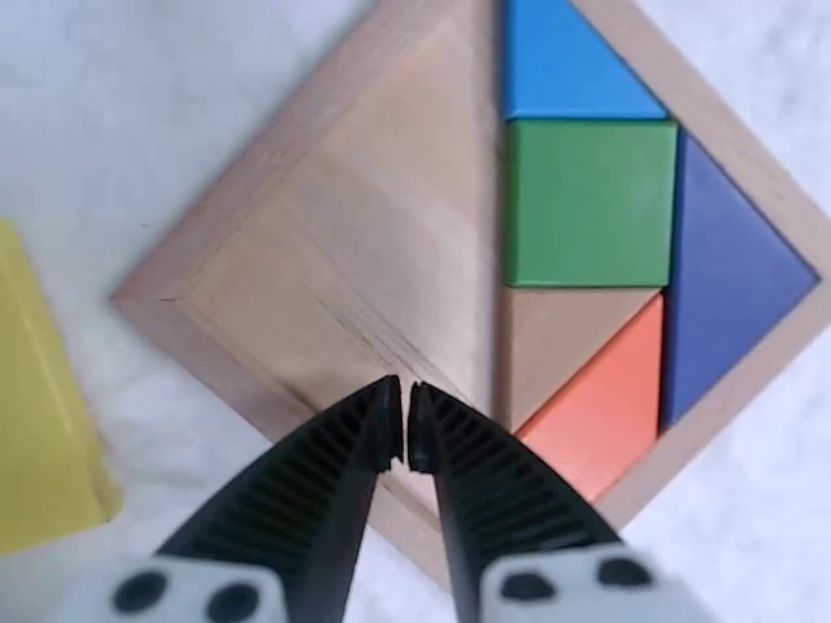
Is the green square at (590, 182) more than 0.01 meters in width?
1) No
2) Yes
2) Yes
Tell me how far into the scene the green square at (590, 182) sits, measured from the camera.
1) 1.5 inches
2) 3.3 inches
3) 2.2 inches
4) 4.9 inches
4) 4.9 inches
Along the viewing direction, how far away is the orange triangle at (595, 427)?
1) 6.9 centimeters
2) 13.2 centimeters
2) 13.2 centimeters
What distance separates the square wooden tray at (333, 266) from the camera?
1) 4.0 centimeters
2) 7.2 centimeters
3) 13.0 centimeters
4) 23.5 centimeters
3) 13.0 centimeters
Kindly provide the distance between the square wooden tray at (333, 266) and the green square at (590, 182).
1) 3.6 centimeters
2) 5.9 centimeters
2) 5.9 centimeters
